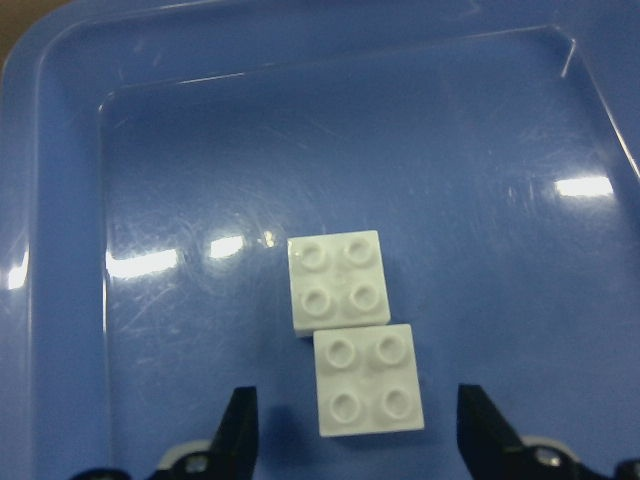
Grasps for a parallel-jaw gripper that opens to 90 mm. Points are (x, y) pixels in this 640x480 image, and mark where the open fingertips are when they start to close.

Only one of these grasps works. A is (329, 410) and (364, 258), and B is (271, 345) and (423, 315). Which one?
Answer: B

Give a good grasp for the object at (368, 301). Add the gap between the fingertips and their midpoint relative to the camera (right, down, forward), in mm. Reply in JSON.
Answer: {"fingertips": [[266, 351], [429, 317]], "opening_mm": 58, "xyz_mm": [8, 34, 161]}

